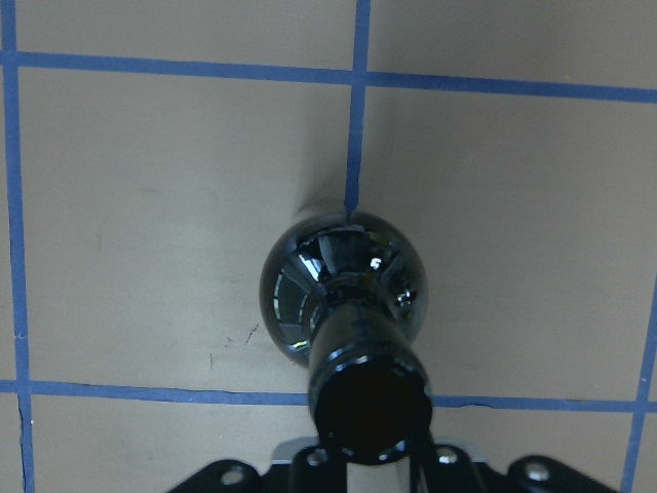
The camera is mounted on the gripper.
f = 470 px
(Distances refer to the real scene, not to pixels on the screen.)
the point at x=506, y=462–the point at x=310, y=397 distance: 339 mm
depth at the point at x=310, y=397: 112 mm
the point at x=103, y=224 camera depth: 344 mm
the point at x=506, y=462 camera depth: 384 mm
